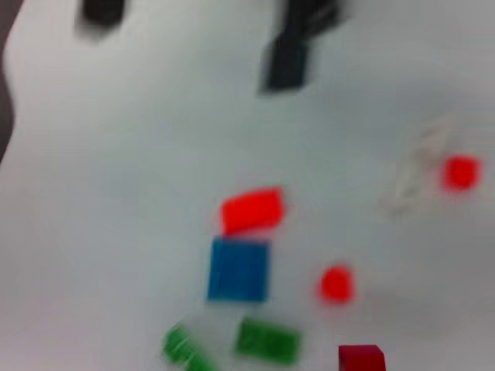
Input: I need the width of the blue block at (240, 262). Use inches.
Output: 1.3 inches
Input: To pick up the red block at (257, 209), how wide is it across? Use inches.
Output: 0.9 inches
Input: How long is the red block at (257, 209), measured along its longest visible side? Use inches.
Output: 1.5 inches
